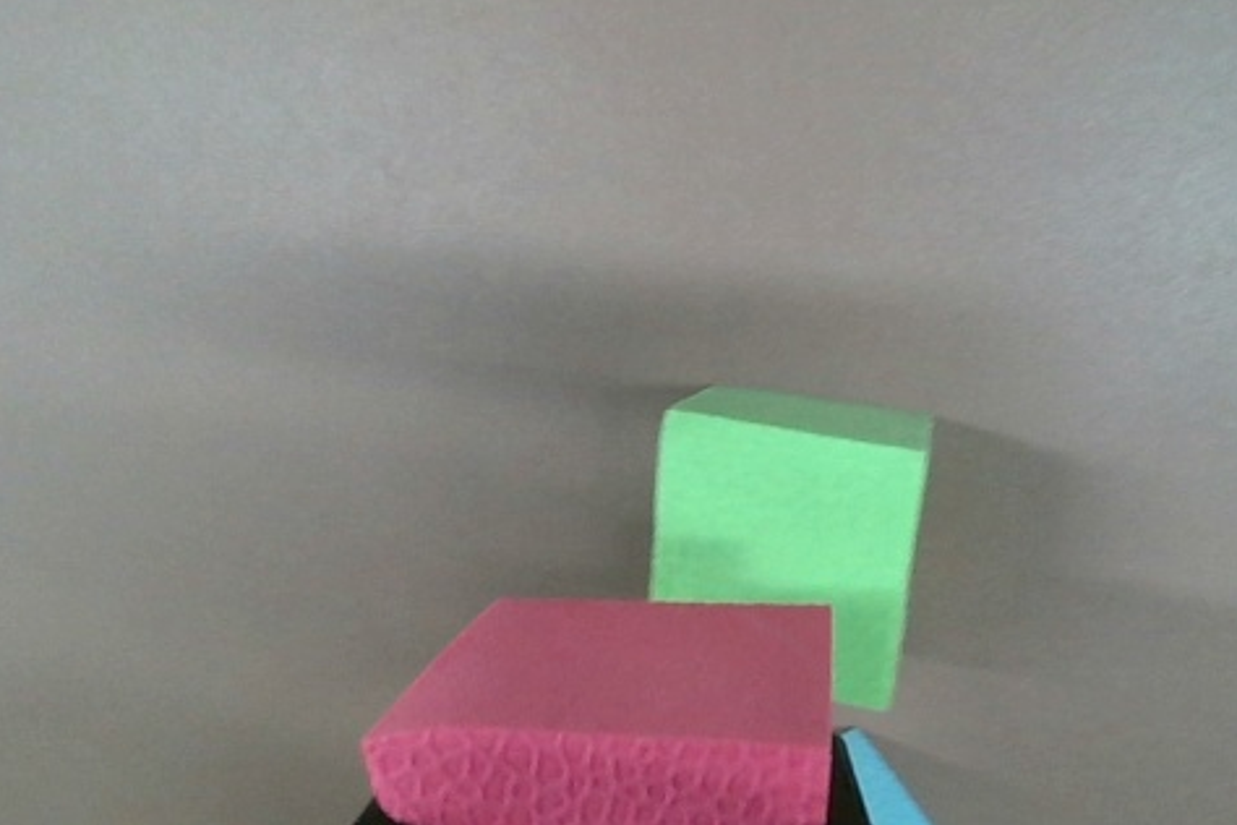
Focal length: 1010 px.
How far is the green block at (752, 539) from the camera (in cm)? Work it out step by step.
True size ≈ 5.8 cm
Endpoints: (655, 526), (911, 562)
Apparent size = √((911 − 655)² + (562 − 526)²) = 259 px
Distance from the camera = focal length × true size ÷ apparent size = 1010 × 5.8 ÷ 259 = 22.6 cm
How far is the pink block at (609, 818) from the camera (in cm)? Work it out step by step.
True size ≈ 5.6 cm
Endpoints: (397, 818), (823, 818)
Apparent size = 823 − 397 = 426 px
Distance from the camera = focal length × true size ÷ apparent size = 1010 × 5.6 ÷ 426 = 13.3 cm
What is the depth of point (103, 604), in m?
0.350
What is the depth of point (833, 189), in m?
0.269
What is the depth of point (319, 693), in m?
0.331
